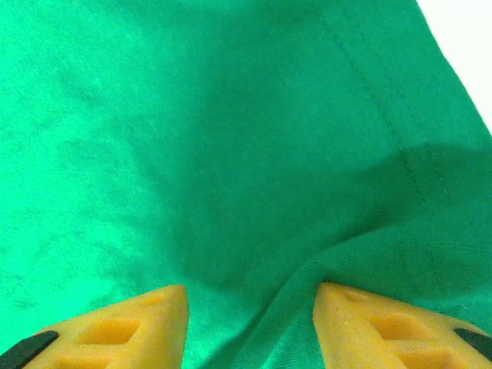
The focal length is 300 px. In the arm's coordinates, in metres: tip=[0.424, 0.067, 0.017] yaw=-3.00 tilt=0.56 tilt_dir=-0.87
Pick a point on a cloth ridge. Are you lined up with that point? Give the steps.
Cloth ridge: pixel (307, 292)
Spot straight below the gripper: (258, 293)
Offset right in the image: about 0.017 m
Offset up in the image: about 0.003 m
Image right, in the arm's axes = (cos(yaw), sin(yaw)) = (cos(-3.00), sin(-3.00)) = (-0.990, -0.141)
Image up, in the arm's axes = (-sin(yaw), cos(yaw)) = (0.141, -0.990)
Move = offset right * image right + offset up * image up = 0.017 * (-0.990, -0.141) + 0.003 * (0.141, -0.990) = (-0.016, -0.005) m
Goal = tip + move = (0.424, 0.067) + (-0.016, -0.005) = (0.408, 0.062) m
Length of the move = sqrt((-0.016)^2 + (-0.005)^2) = 0.017 m
Lined up (within 0.02 m)? 0.017 < 0.02, so yes
